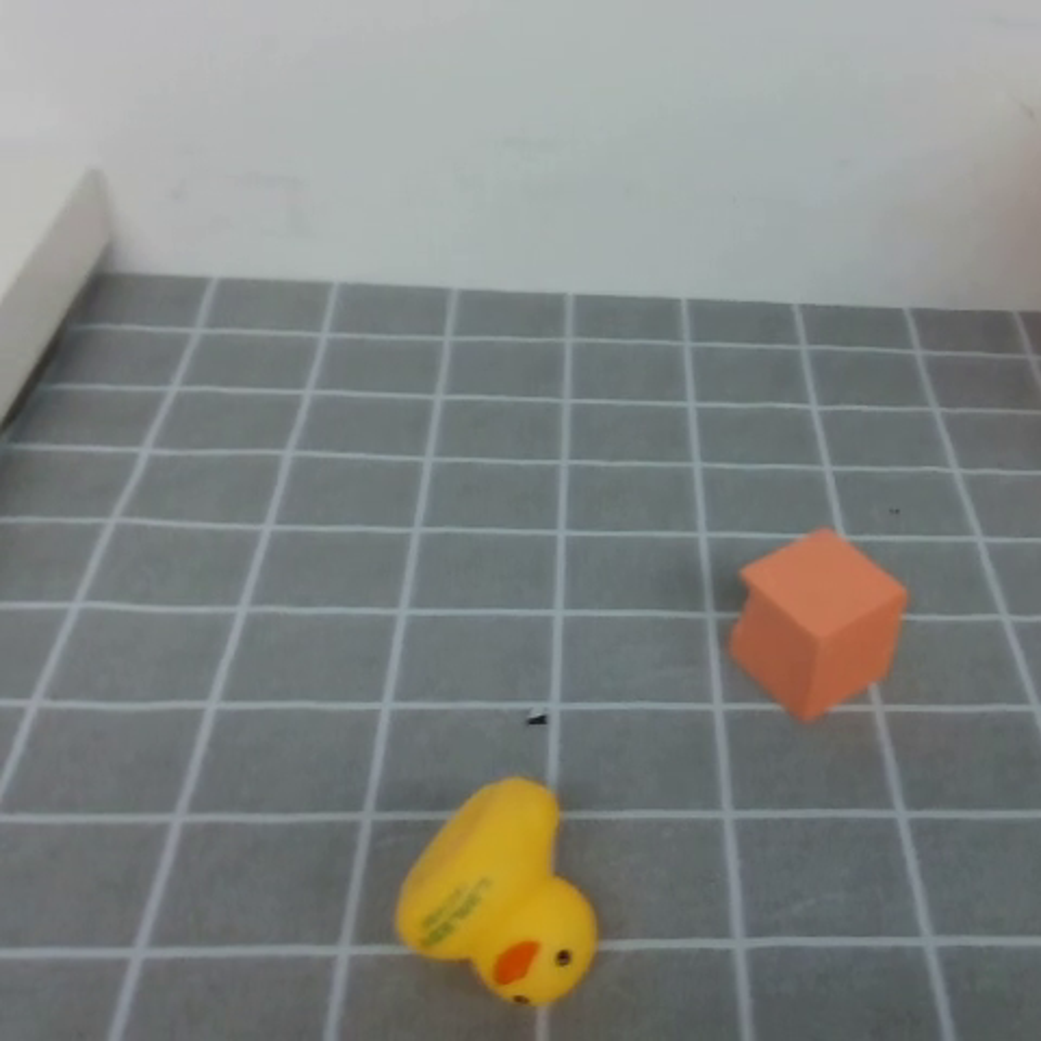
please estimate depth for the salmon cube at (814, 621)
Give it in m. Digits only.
0.377
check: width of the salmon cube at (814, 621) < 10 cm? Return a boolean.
True
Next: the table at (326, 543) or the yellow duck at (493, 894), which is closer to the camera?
yellow duck
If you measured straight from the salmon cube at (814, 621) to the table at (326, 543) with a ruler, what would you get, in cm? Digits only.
17.6
